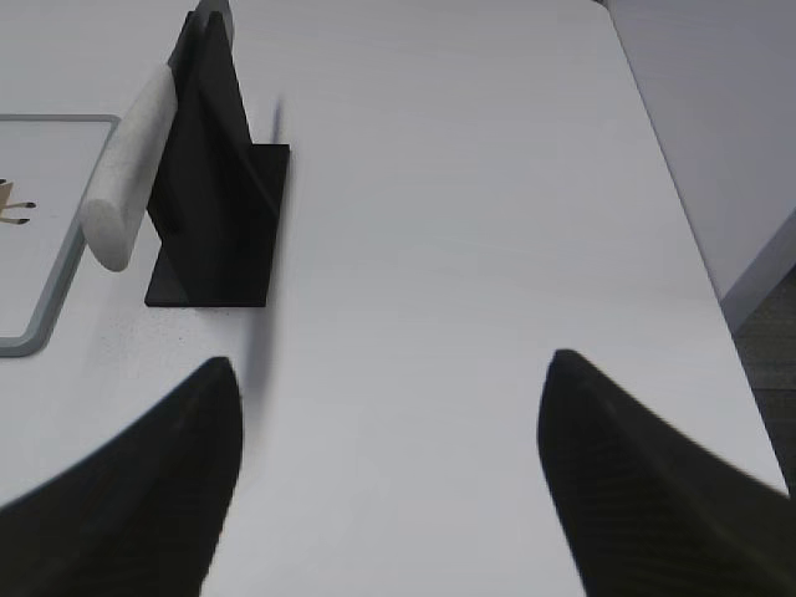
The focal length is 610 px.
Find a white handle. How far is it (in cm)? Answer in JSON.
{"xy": [120, 187], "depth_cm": 26.2}
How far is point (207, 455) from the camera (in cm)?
10.0
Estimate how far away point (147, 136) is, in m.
0.290
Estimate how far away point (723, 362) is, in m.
0.385
